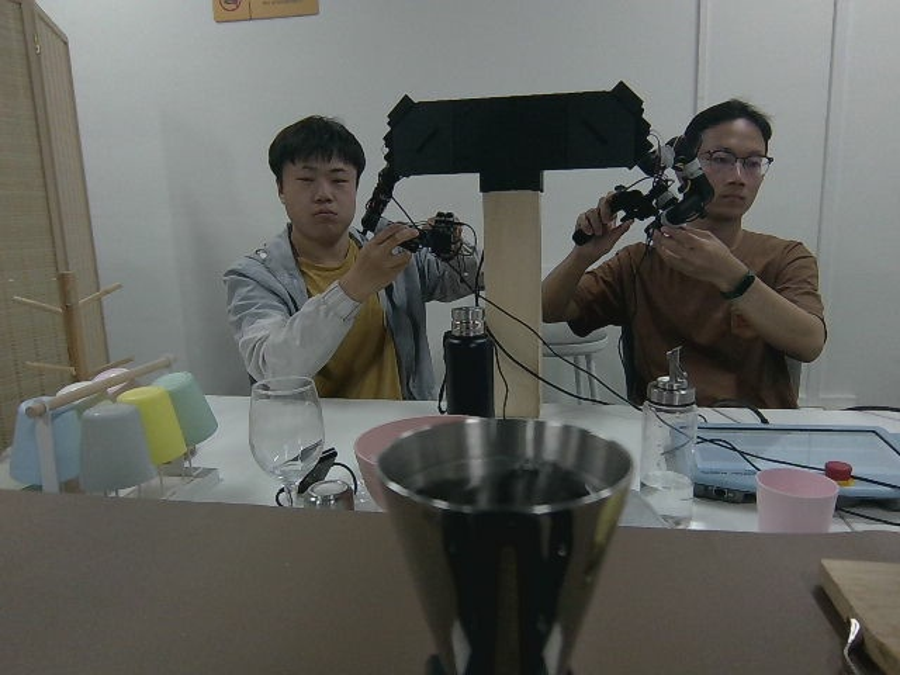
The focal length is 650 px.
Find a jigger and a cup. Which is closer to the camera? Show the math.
Jigger: pixel (504, 528), depth: about 11.9 cm
Cup: pixel (795, 498), depth: about 62.9 cm
Compare the depths: 11.9 < 62.9
Answer: jigger
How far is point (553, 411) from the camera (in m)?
1.183
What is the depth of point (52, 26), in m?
1.823
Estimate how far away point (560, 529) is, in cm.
12.0
